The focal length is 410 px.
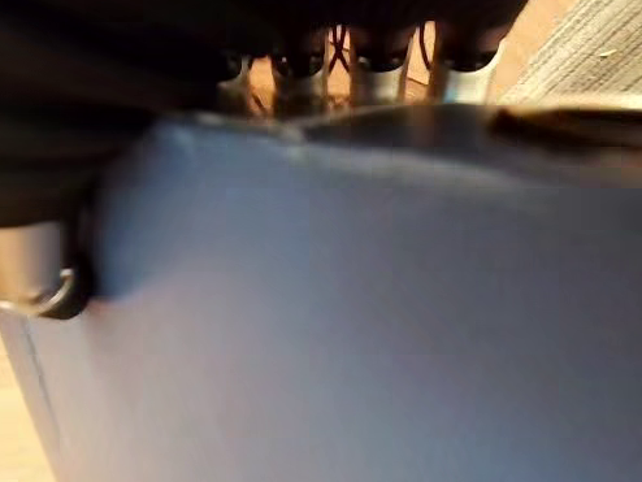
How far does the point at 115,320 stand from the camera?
0.296 ft

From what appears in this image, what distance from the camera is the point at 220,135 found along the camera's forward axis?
0.061m

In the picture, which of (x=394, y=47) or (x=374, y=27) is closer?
(x=374, y=27)

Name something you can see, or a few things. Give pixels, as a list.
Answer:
- folder (413, 356)

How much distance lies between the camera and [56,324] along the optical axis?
0.107m

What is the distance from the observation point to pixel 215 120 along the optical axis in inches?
2.46

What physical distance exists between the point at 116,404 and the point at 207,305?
2.10 inches

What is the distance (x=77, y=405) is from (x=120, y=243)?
66 millimetres

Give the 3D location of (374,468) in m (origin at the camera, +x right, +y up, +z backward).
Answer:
(0.008, -0.035, -0.061)

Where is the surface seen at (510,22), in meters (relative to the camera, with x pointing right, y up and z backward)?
(0.036, 0.041, -0.084)

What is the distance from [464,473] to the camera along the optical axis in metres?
0.054

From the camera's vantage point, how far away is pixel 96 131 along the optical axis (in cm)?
6.2

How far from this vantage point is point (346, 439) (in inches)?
2.48

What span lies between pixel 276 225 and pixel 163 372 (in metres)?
0.048

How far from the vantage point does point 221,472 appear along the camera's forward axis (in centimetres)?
8.4

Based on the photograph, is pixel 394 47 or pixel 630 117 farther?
pixel 394 47

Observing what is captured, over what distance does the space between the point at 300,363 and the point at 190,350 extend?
0.088ft
